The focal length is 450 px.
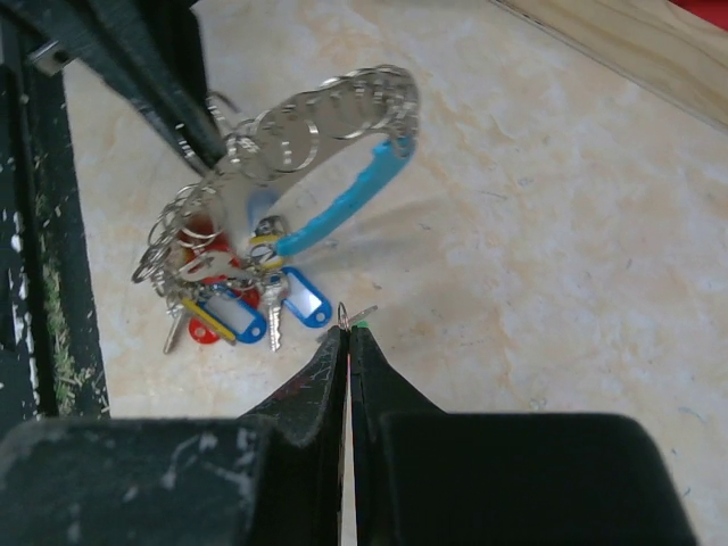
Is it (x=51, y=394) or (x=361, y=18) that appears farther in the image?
(x=361, y=18)

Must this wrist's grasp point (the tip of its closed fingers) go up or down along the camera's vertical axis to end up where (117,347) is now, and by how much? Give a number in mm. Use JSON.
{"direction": "down", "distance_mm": 26}

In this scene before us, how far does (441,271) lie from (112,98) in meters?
0.28

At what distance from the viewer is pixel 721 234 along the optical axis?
31.1 centimetres

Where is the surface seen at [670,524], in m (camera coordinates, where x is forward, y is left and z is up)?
(0.030, -0.021, -0.017)

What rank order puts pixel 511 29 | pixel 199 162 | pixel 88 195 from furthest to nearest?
pixel 511 29, pixel 88 195, pixel 199 162

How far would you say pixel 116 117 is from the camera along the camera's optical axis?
0.33 meters

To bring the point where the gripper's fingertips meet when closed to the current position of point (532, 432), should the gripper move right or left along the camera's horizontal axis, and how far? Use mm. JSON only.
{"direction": "right", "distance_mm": 17}

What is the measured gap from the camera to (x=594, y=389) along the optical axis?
28.7cm

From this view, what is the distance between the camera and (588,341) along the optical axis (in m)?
0.29

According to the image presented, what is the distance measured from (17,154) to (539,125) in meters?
0.39

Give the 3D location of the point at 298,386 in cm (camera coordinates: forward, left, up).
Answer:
(9.4, 1.4, -2.3)

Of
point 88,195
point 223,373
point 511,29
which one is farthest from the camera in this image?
point 511,29

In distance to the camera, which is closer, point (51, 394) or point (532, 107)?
point (51, 394)

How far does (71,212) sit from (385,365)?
1.048 ft

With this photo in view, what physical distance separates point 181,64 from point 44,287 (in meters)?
0.23

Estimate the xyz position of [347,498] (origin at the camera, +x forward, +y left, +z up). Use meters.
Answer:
(0.081, 0.003, -0.041)

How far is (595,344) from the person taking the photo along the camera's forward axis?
11.55 inches

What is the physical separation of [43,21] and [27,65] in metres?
0.29

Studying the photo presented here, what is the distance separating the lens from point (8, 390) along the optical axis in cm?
28.1

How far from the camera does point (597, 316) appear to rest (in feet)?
0.98

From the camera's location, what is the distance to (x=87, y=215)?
310 millimetres

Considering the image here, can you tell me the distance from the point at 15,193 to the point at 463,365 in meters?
0.33

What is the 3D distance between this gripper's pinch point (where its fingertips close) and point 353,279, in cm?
15.4

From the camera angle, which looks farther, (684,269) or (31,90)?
(31,90)

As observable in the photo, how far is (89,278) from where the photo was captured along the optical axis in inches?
12.24

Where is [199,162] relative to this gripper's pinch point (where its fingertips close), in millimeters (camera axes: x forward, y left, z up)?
(16, 57, 63)
